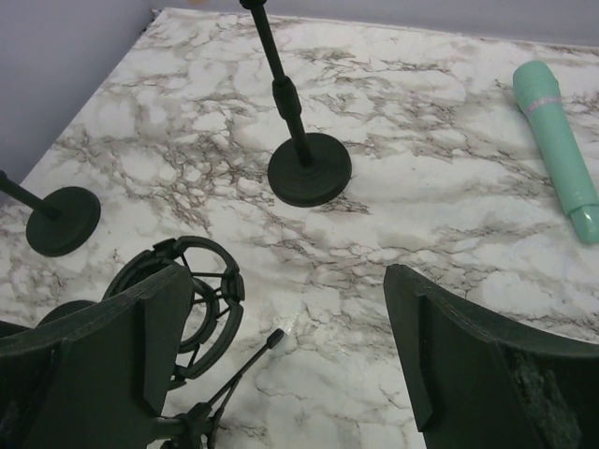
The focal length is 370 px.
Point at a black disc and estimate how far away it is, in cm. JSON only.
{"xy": [311, 186], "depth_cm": 45.9}
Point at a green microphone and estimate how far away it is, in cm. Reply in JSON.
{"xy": [535, 83], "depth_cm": 43.2}
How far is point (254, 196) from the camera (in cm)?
48.6
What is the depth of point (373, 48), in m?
0.569
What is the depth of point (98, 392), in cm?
8.1
